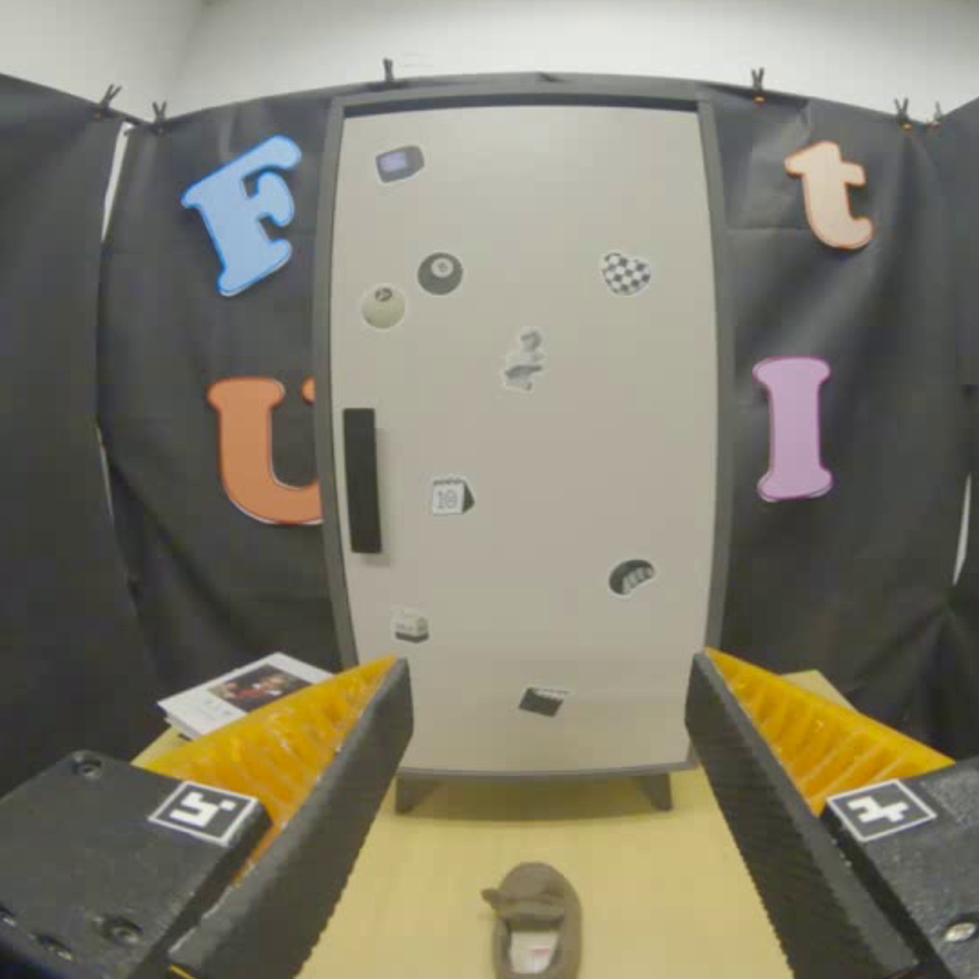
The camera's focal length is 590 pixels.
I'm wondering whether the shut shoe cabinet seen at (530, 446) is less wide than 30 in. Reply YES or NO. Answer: YES.
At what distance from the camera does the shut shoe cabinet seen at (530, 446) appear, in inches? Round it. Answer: 21
